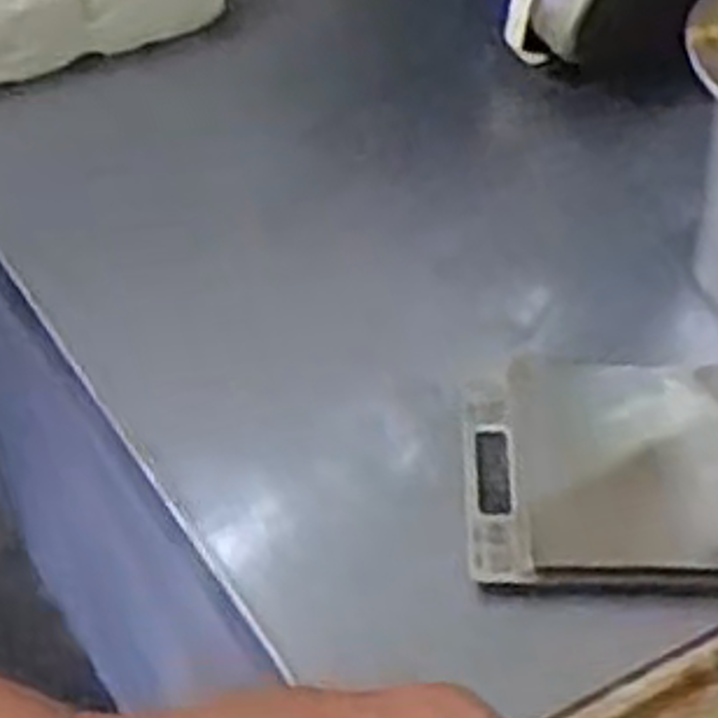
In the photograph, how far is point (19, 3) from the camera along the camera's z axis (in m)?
0.77

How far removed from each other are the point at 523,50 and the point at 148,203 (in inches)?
8.58

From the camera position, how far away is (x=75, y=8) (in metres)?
0.78

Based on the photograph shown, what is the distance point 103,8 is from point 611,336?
304 mm

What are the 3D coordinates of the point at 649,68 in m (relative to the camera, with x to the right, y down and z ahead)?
(0.147, -0.148, 0.789)

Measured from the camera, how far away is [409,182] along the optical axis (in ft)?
2.73

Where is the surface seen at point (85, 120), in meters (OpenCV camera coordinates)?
(-0.143, -0.125, 0.810)

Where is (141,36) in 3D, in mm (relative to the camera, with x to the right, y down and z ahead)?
(-112, -167, 800)

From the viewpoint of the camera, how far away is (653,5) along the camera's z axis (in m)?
0.75

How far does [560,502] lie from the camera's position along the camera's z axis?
651mm

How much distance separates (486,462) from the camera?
67.4 centimetres

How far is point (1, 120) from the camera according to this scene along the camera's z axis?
2.657 feet

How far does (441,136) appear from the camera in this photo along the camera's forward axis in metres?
0.83

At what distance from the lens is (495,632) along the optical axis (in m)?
0.66

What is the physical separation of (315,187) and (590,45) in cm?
16.3
